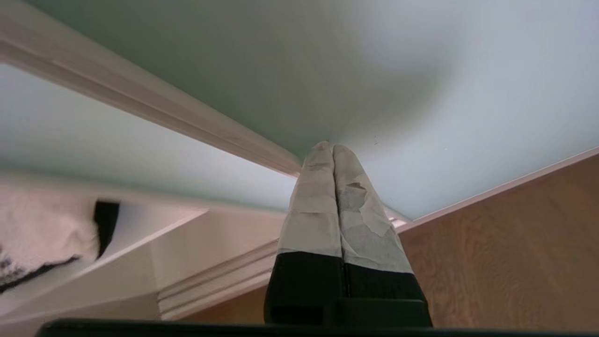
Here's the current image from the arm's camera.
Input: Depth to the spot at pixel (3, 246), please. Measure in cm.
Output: 40.3
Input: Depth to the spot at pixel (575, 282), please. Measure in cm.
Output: 70.3
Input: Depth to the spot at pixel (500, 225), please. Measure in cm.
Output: 77.7
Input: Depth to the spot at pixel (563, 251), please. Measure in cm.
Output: 72.5
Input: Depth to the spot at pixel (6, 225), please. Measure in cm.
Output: 38.9
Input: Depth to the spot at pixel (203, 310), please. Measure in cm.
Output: 98.0
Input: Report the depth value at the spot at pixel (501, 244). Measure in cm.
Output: 76.7
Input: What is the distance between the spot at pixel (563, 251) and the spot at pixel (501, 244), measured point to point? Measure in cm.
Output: 13.1
